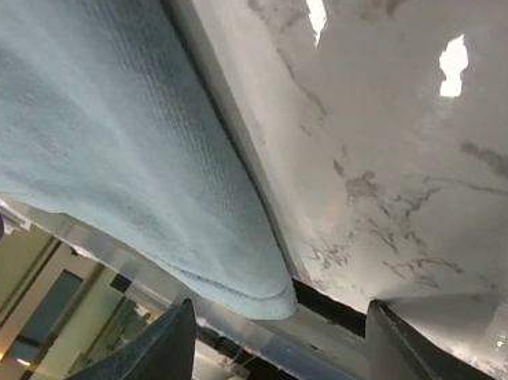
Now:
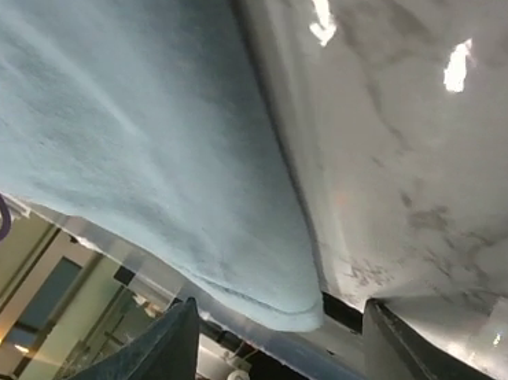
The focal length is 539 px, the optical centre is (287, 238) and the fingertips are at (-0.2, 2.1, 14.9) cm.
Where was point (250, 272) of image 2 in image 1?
[217, 257]
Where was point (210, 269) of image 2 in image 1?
[181, 257]
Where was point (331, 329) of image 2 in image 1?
[311, 322]
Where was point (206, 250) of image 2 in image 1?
[175, 236]
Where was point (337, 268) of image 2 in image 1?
[301, 251]
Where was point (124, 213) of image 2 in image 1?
[95, 201]
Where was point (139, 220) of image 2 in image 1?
[109, 208]
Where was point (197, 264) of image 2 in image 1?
[168, 252]
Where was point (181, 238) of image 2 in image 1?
[151, 225]
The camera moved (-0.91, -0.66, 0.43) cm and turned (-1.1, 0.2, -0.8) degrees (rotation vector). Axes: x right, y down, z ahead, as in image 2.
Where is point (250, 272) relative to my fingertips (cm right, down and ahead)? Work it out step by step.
Same point in image 1: (217, 257)
Lens distortion: small
Without the rotation = (217, 257) rotated by (1.1, -0.2, 0.8) degrees = (215, 246)
Shift in x = 215 - 250 = -35 px
Pixels from centre = 215 - 287 = -72 px
Depth = (focal length * move right - pixels from centre * move ahead) / shift = (539 * (-0.91) - (-72) * 0.43) / (-35) = (-490.49 - (-30.96)) / (-35) = -459.53 / (-35) = 13.1 cm
Right of the camera = (x - centre x) * depth / focal length = (250 - 287) * 13.1 / 539 = -0.9 cm
Down from the camera = (y - centre y) * depth / focal length = (272 - 238) * 13.1 / 539 = 0.8 cm
From the fingertips = (right, down, depth) - fingertips = (-0.9, 0.8, 13.1) - (-0.2, 2.1, 14.9) = (-0.7, -1.3, -1.8) cm
Between the fingers? no
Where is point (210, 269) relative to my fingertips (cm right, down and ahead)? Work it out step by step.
Same point in image 1: (181, 257)
Lens distortion: small
Without the rotation = (181, 257) rotated by (1.1, -0.2, 0.8) degrees = (179, 245)
Shift in x = 179 - 210 = -31 px
Pixels from centre = 179 - 287 = -108 px
Depth = (focal length * move right - pixels from centre * move ahead) / shift = (539 * (-0.91) - (-108) * 0.43) / (-31) = (-490.49 - (-46.44)) / (-31) = -444.05 / (-31) = 14.3 cm
Right of the camera = (x - centre x) * depth / focal length = (210 - 287) * 14.3 / 539 = -2.0 cm
Down from the camera = (y - centre y) * depth / focal length = (269 - 238) * 14.3 / 539 = 0.8 cm
From the fingertips = (right, down, depth) - fingertips = (-2.0, 0.8, 14.3) - (-0.2, 2.1, 14.9) = (-1.8, -1.3, -0.6) cm
Between the fingers? maybe
